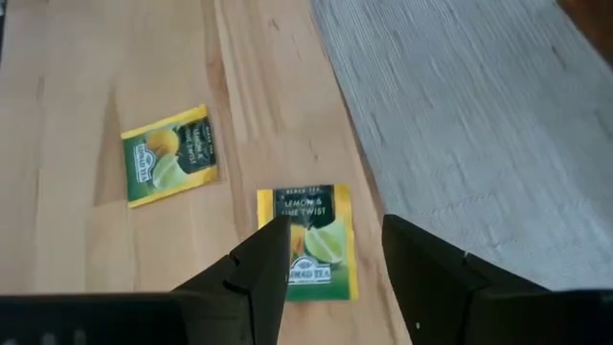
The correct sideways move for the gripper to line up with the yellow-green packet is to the left.
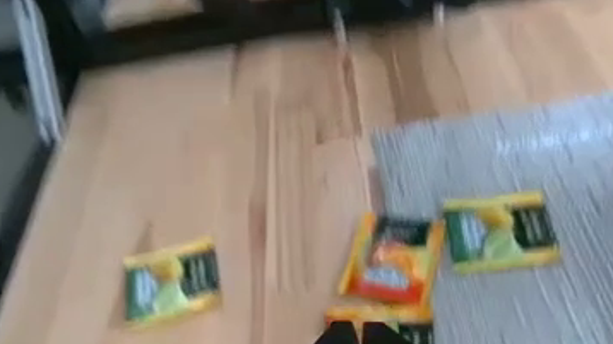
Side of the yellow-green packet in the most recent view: right.
